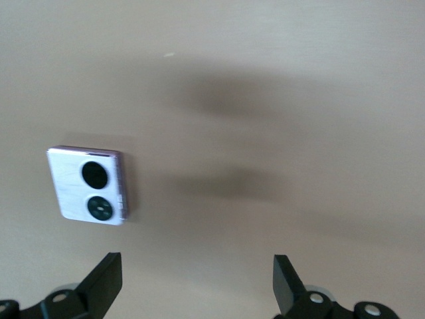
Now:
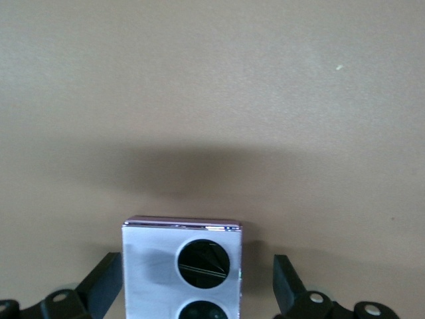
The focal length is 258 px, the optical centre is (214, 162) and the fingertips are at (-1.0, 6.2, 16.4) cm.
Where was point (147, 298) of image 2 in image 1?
[68, 193]
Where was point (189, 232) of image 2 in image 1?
[84, 156]
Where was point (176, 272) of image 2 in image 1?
[81, 179]
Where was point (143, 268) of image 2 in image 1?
[63, 175]
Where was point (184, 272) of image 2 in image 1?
[85, 179]
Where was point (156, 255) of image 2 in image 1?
[68, 168]
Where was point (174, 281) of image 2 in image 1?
[81, 184]
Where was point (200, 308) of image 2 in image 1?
[97, 199]
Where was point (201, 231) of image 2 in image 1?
[91, 156]
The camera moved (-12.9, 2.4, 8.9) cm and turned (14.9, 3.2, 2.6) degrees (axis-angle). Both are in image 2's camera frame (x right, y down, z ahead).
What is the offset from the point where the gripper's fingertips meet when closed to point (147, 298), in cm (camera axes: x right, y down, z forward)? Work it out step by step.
Match in image 1: (68, 193)
Lens distortion: small
With the camera's turn undone = (68, 193) rotated by (-14.9, -3.2, -2.6) degrees = (40, 275)
Parallax in x = 40 − 147 = -107 px
Pixels from centre = 40 − 214 = -174 px
Depth = (focal length × move right − pixels from centre × move ahead) / parallax = (258 × (-12.9) − (-174) × 8.9) / (-107) = (-3328.2 − (-1548.6)) / (-107) = -1779.6 / (-107) = 16.6 cm
Right of the camera = (x − centre x) × depth / focal length = (147 − 214) × 16.6 / 258 = -4.3 cm
Down from the camera = (y − centre y) × depth / focal length = (298 − 162) × 16.6 / 258 = 8.8 cm
From the fingertips = (right, down, depth) − fingertips = (-4.3, 8.8, 16.6) − (-1.0, 6.2, 16.4) = (-3.3, 2.6, 0.2) cm
Between the fingers? no
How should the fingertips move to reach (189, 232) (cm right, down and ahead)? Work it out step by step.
Match in image 1: (84, 156)
Lens distortion: small
With the camera's turn undone = (84, 156) rotated by (-14.9, -3.2, -2.6) degrees = (62, 232)
Parallax in x = 62 − 189 = -127 px
Pixels from centre = 62 − 214 = -152 px
Depth = (focal length × move right − pixels from centre × move ahead) / parallax = (258 × (-12.9) − (-152) × 8.9) / (-127) = (-3328.2 − (-1352.8)) / (-127) = -1975.4 / (-127) = 15.6 cm
Right of the camera = (x − centre x) × depth / focal length = (189 − 214) × 15.6 / 258 = -1.5 cm
Down from the camera = (y − centre y) × depth / focal length = (232 − 162) × 15.6 / 258 = 4.2 cm
From the fingertips = (right, down, depth) − fingertips = (-1.5, 4.2, 15.6) − (-1.0, 6.2, 16.4) = (-0.5, -2.0, -0.8) cm
Between the fingers? no
